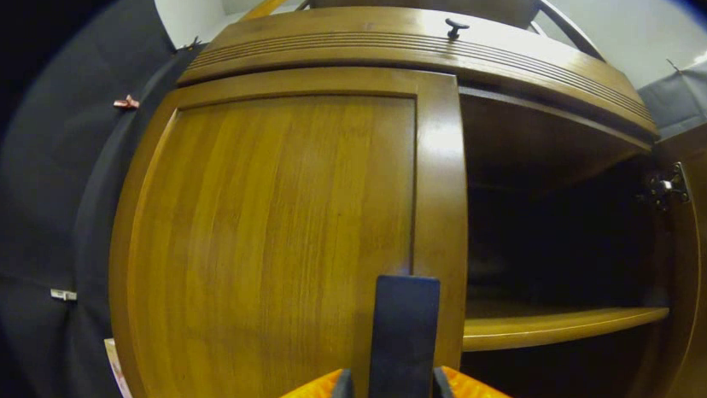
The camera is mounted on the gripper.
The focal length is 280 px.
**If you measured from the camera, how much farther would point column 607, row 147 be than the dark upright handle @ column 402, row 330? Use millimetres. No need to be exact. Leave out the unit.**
103

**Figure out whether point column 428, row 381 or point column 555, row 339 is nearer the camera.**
point column 428, row 381

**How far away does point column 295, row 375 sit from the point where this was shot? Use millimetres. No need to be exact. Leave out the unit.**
142

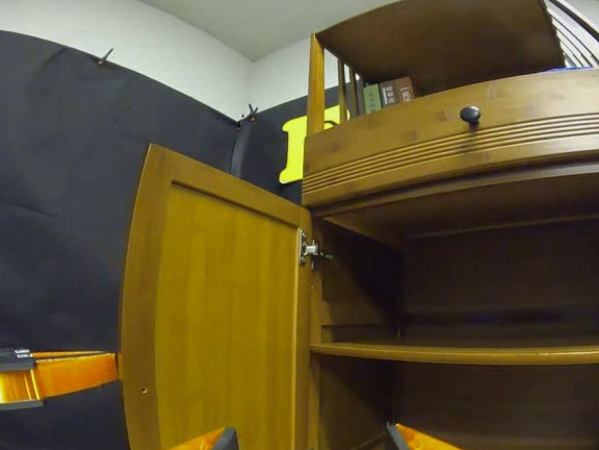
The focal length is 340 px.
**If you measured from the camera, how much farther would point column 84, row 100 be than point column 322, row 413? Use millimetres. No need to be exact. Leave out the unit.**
347

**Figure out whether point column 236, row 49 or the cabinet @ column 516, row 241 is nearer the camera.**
cabinet @ column 516, row 241

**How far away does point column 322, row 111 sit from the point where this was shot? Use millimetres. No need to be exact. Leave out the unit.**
618

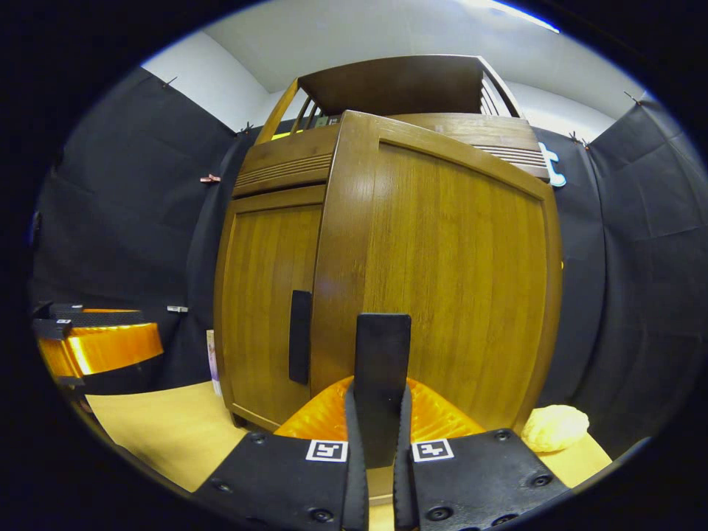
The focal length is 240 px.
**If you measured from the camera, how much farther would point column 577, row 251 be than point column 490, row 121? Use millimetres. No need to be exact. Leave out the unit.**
353

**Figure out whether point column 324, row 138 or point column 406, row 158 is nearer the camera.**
point column 406, row 158

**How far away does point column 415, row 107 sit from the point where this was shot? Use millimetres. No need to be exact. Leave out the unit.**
615

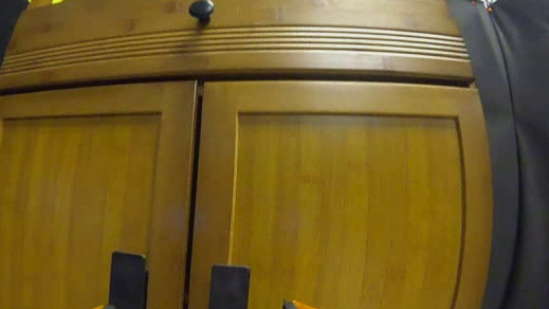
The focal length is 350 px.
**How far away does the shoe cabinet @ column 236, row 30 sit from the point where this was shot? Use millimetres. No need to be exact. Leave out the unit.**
321

